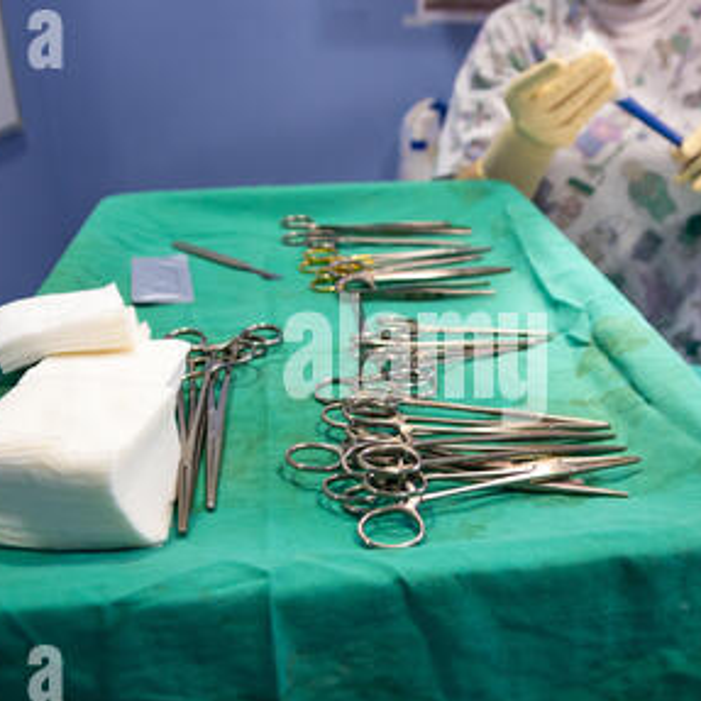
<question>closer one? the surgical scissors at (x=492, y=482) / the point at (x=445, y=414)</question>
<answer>surgical scissors at (x=492, y=482)</answer>
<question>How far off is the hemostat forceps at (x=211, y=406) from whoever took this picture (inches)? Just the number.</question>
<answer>19.0</answer>
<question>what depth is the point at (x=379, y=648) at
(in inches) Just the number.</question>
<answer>14.7</answer>
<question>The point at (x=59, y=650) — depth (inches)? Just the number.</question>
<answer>14.0</answer>
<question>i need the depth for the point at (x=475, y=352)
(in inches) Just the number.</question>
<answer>21.6</answer>
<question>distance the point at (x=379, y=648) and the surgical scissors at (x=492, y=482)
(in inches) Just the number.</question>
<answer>3.7</answer>
